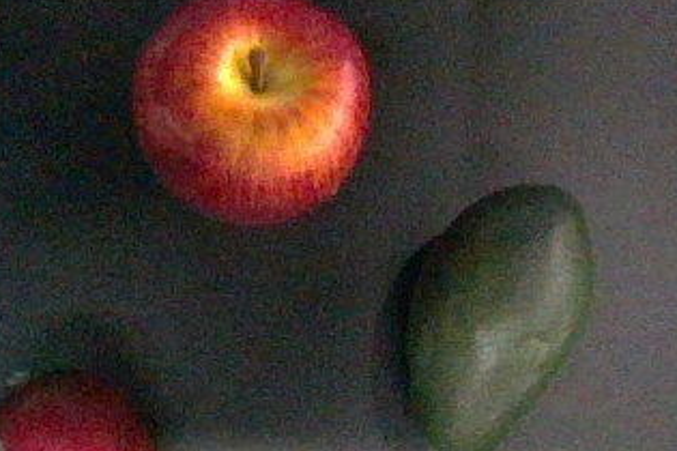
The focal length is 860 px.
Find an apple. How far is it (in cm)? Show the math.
Location: (250, 104)
Opposite edges: (142, 49), (359, 157)
Size in the image = √((359 − 142)² + (157 − 49)²) = 242 px
True size ≈ 8.2 cm
Distance from the camera = focal length × true size / size in the image = 860 × 8.2 / 242 = 29.1 cm
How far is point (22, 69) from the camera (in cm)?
33.9
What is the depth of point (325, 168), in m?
0.28
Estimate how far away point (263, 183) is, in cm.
28.2
